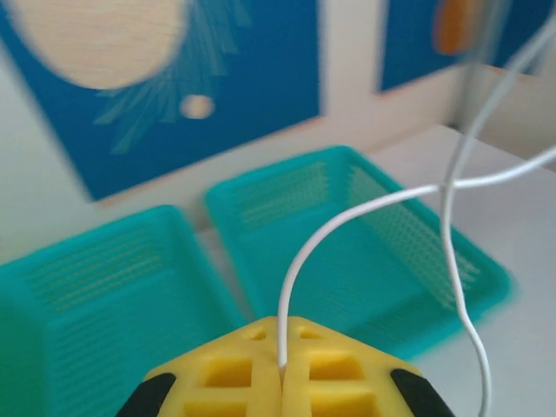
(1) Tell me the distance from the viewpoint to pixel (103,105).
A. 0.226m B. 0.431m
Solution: B. 0.431m
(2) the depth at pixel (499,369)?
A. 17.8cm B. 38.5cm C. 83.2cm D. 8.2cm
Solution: B. 38.5cm
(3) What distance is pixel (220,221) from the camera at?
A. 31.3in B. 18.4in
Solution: B. 18.4in
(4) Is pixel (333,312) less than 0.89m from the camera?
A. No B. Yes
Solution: B. Yes
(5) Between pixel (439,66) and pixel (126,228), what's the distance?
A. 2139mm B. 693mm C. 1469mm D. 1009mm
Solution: B. 693mm
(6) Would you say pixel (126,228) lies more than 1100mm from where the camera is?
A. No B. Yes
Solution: A. No
